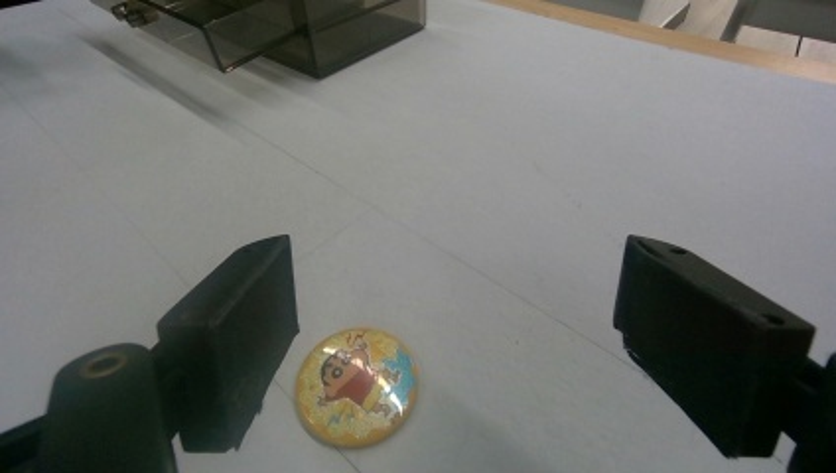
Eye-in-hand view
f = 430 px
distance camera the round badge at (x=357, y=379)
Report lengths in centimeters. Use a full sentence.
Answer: Relative to the camera, the round badge at (x=357, y=379) sits at a depth of 15.5 centimeters.
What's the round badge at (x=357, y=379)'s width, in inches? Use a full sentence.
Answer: The round badge at (x=357, y=379) measures 1.7 inches across.
